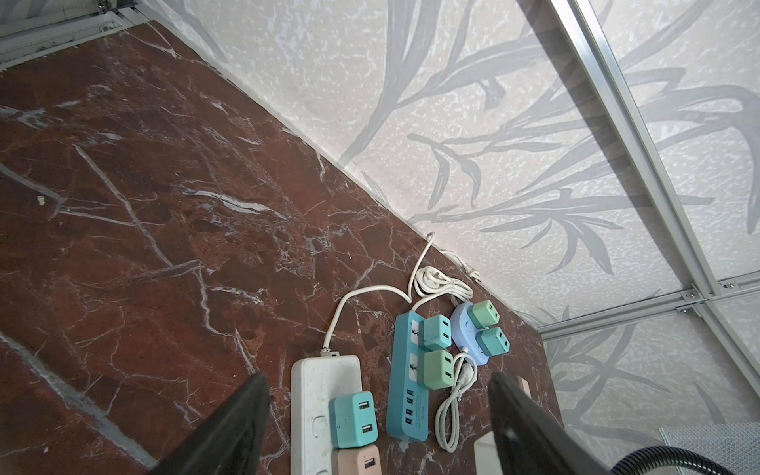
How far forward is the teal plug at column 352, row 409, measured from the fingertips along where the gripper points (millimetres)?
The gripper's remaining advance to be level with the teal plug at column 352, row 409 is 98 millimetres.
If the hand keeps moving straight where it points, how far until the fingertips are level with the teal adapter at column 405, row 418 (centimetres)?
The along-axis distance from the fingertips to the teal adapter at column 405, row 418 works out to 14.6 centimetres.
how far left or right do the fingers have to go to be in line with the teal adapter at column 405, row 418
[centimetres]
To line the gripper up with the teal adapter at column 405, row 418, it needs to move 3.6 centimetres right.
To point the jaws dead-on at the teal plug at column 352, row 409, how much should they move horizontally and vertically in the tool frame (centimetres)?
To line the gripper up with the teal plug at column 352, row 409 in its own frame, it should move 2.3 centimetres left and 16.6 centimetres down.
